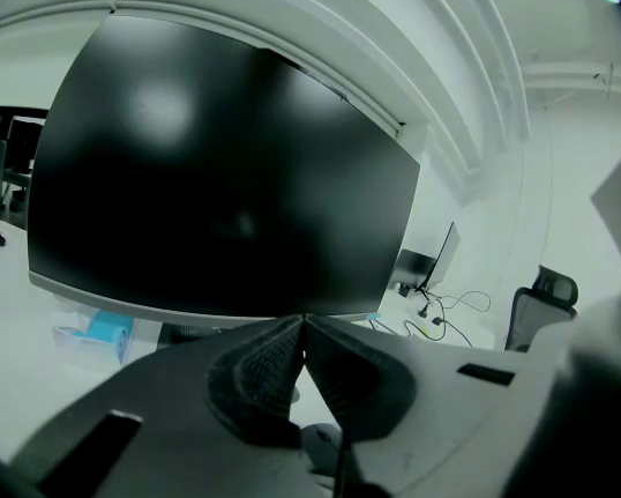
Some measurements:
The point at (283, 81) is less than 8 cm from camera, true? No.
Along the viewing direction, how far away is the black curved monitor at (169, 111)? Looking through the camera, the black curved monitor at (169, 111) is about 9.8 cm away.
the camera and the point at (289, 161) less than 7.8 cm apart? No.
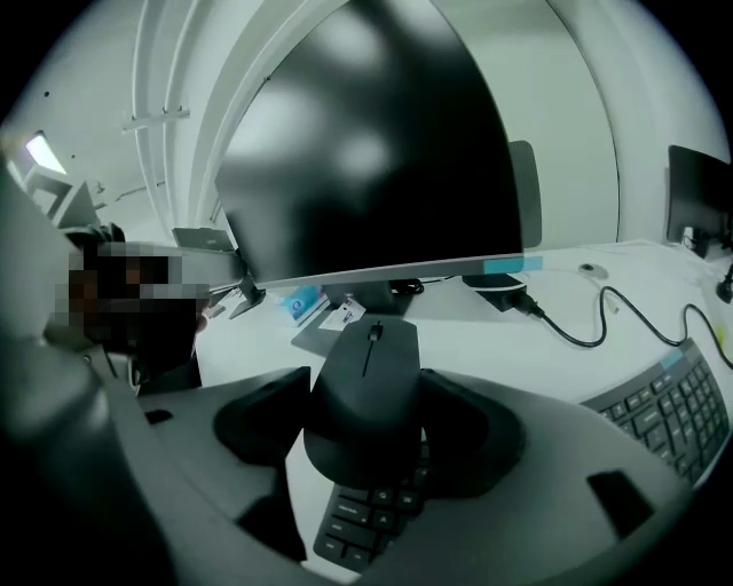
The mouse at (364, 389) is less than 15 cm from camera, true? Yes.
Along the viewing direction, how far away is the point at (363, 207)? Looking through the camera, the point at (363, 207) is about 16.3 cm away.
the camera and the point at (269, 347) less than 21 cm apart? No.
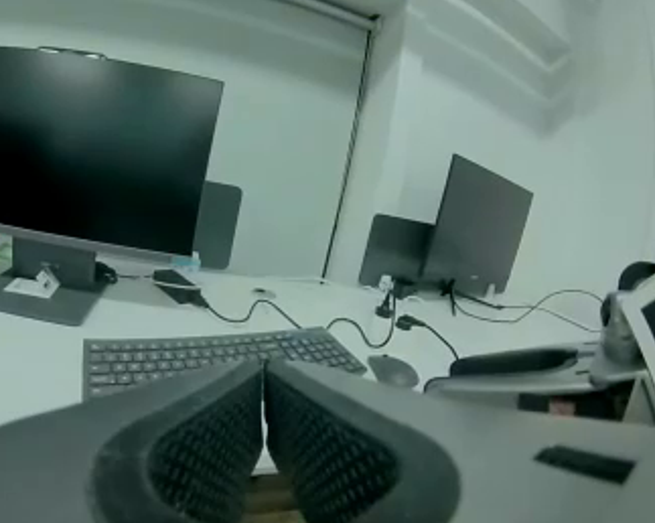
The point at (341, 134) is less than 200 cm from camera, true? Yes.
Along the viewing direction, how far away is the point at (432, 363)? Looking through the camera, the point at (432, 363) is about 61.8 cm away.
the camera and the point at (142, 80) less than 70 cm apart? Yes.
